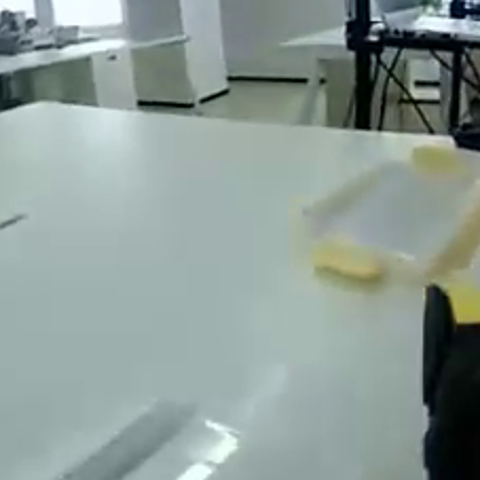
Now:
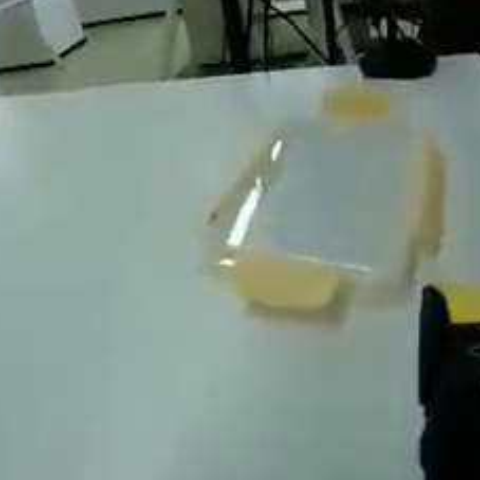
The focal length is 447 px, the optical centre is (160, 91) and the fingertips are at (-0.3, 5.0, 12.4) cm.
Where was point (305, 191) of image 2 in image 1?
[382, 208]
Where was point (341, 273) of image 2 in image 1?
[390, 258]
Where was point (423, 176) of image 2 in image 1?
[472, 215]
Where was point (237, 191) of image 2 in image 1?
[331, 201]
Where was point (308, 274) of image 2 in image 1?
[366, 253]
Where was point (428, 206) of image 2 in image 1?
[469, 234]
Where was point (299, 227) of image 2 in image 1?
[370, 227]
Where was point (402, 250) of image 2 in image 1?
[436, 256]
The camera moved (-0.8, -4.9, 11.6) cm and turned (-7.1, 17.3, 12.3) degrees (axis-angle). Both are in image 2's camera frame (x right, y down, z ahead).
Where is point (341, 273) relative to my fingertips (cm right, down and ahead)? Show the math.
Same point in image 1: (390, 258)
Lens distortion: noticeable, but triangulation still works here
With the camera's turn undone = (390, 258) rotated by (7.1, -17.3, -12.3) degrees = (255, 152)
Parallax in y = 152 - 273 = -121 px
Pixels from centre = 152 - 91 = 61 px
Depth = (focal length · move down - pixels from centre · move ahead) / parallax = (447 · (-4.9) - 61 · 11.6) / (-121) = (-2190.3 - 707.6) / (-121) = -2897.9 / (-121) = 23.9 cm
Right of the camera ≈ 11.0 cm
Down from the camera ≈ 11.1 cm
From the fingertips = (right, down, depth) - fingertips = (11.0, 11.1, 23.9) - (-0.3, 5.0, 12.4) = (11.3, 6.1, 11.5) cm
Between the fingers? no
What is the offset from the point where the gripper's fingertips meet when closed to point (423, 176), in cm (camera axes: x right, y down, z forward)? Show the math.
Same point in image 1: (472, 215)
Lens distortion: too large to triangulate
Depth by eye ≈ 28.0 cm
Right of the camera ≈ 19.2 cm
Down from the camera ≈ 6.2 cm
From the fingertips = (right, down, depth) - fingertips = (19.2, 6.2, 28.0) - (-0.3, 5.0, 12.4) = (19.5, 1.2, 15.6) cm
Between the fingers? no
